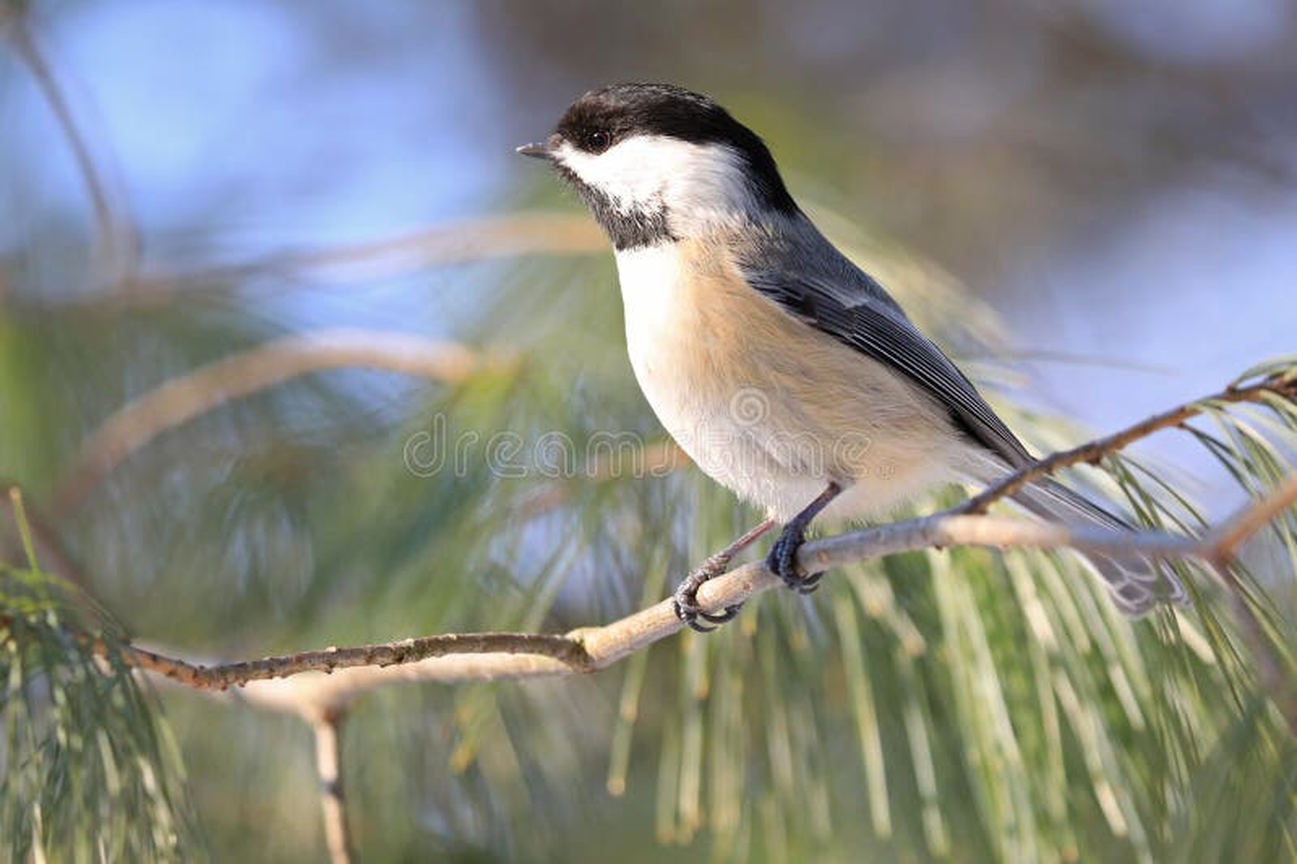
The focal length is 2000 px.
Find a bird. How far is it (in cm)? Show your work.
Pixel: (780, 341)
Opposite edges: (561, 117), (1130, 613)
Apparent span = sqrt((1130 - 561)**2 + (613 - 117)**2) = 755 px
True span ~ 11.7 cm
Depth = focal length * true span / apparent span = 2000 * 11.7 / 755 = 31.0 cm
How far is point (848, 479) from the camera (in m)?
0.307
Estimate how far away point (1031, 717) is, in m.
0.280
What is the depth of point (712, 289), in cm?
30.7
